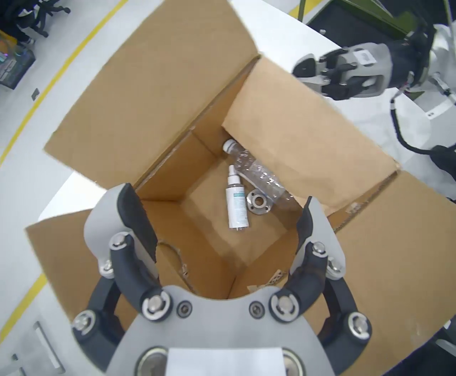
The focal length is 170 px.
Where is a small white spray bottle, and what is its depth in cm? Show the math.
Position in the image: (236, 203)
Edges: (231, 164), (239, 229)
Size in the image = √((239 − 231)² + (229 − 164)²) = 65 px
Actual size ≈ 13.5 cm
Depth = focal length × actual size ÷ size in the image = 170 × 13.5 ÷ 65 = 35.3 cm
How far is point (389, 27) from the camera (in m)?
0.68
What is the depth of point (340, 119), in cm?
20.2
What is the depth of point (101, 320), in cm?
6.2
